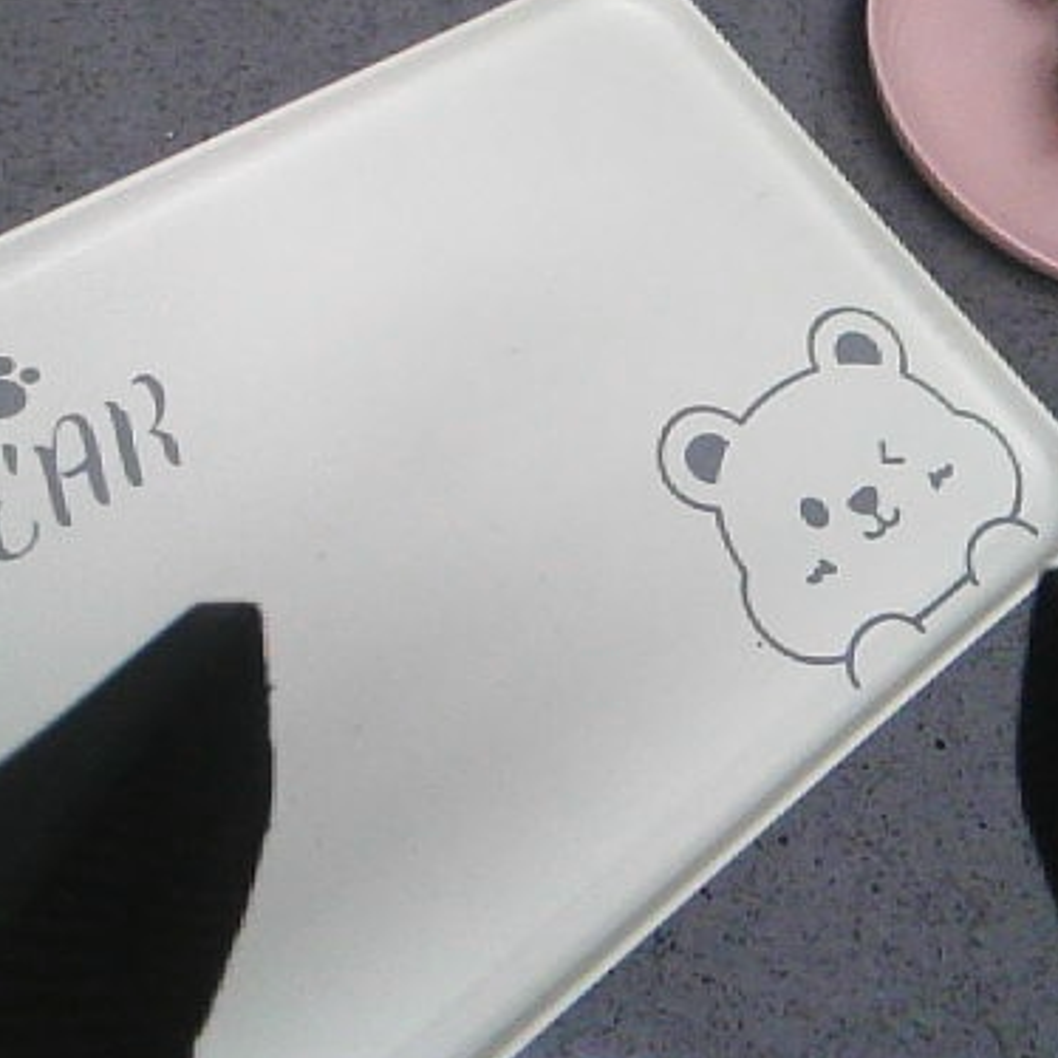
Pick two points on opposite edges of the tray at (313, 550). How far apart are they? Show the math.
Actual size: about 26.8 cm
Opposite edges: (31, 226), (647, 932)
Size in pixels = sqrt((647 - 31)^2 + (932 - 226)^2) = 937 px
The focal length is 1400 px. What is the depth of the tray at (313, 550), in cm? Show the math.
Distance from the camera = focal length * actual size / size in pixels = 1400 * 26.8 / 937 = 40.0 cm
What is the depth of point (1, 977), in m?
0.073
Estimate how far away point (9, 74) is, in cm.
44.9
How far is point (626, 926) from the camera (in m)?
0.375
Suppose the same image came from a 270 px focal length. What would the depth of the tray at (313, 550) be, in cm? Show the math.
Distance from the camera = focal length * actual size / size in pixels = 270 * 26.8 / 937 = 7.7 cm
